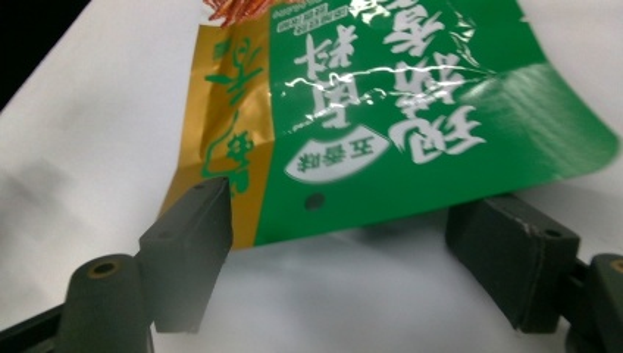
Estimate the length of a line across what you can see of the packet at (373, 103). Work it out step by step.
True size ≈ 16.5 cm
Endpoints: (182, 142), (552, 68)
Size in pixels = √((552 - 182)² + (142 - 68)²) = 377 px
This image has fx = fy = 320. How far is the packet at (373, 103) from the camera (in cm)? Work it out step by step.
Depth = focal length · true size / size in pixels = 320 · 16.5 / 377 = 14.0 cm
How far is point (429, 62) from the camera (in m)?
0.12
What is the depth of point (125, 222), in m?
0.18
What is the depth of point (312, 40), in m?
0.15
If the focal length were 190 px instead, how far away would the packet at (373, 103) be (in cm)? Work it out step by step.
Depth = focal length · true size / size in pixels = 190 · 16.5 / 377 = 8.3 cm
